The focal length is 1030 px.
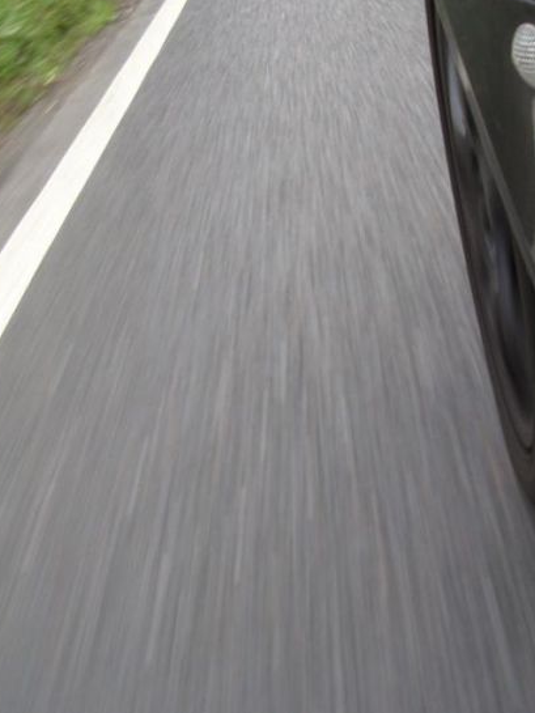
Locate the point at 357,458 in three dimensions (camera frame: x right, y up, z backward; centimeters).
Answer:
(18, -20, -209)

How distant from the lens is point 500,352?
1992 millimetres

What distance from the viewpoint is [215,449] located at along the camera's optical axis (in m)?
2.22

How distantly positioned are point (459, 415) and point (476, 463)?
18 cm

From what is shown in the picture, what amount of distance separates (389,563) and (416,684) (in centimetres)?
28

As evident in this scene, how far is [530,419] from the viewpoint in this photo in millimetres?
1774

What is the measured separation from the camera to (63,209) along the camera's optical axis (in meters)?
3.80

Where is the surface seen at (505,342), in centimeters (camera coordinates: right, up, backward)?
(45, 3, -197)

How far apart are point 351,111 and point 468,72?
2.72 meters

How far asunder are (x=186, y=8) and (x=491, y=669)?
6467mm

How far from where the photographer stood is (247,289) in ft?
9.45

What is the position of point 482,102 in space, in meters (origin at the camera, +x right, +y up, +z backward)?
(0.32, 0.38, -1.52)

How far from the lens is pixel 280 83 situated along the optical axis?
4.87 meters

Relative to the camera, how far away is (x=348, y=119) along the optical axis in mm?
4133

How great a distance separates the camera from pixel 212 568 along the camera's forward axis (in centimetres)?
188

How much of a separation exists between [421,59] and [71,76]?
219 centimetres

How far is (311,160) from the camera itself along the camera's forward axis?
377 cm
